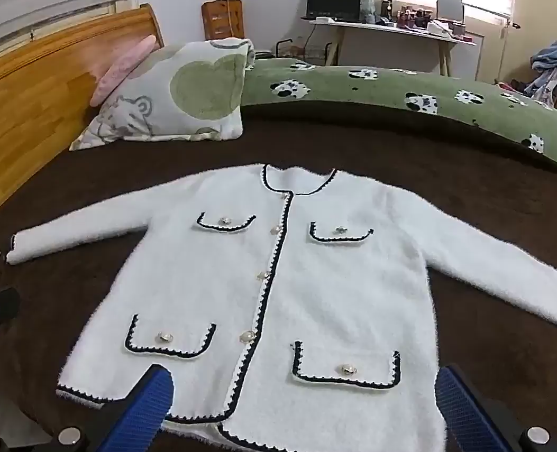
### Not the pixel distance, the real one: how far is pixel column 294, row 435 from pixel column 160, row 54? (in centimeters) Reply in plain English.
The real-world distance between pixel column 294, row 435 and pixel column 160, row 54 is approximately 115.9 centimeters.

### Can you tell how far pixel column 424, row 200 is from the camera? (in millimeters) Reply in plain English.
Pixel column 424, row 200 has a depth from the camera of 605 millimeters.

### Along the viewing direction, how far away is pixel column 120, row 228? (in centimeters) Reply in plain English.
The camera is separated from pixel column 120, row 228 by 59.1 centimeters.

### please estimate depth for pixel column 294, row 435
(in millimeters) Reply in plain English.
The range from the camera to pixel column 294, row 435 is 284 millimeters.

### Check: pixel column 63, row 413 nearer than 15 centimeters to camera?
no

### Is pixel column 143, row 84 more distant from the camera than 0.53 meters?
yes

